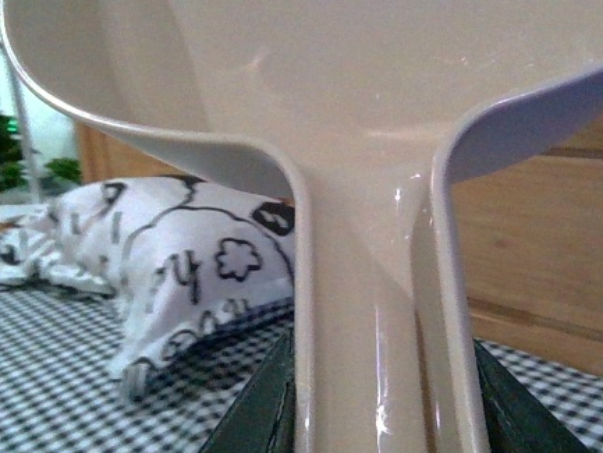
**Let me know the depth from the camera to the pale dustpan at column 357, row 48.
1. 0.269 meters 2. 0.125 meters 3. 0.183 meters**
3

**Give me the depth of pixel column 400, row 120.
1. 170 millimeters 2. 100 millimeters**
1

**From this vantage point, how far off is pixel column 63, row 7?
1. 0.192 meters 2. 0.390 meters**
1

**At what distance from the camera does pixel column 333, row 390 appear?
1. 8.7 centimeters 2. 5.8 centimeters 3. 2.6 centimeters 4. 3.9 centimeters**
1

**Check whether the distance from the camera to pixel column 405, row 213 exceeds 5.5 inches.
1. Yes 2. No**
2

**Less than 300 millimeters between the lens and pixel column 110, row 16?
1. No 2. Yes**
2

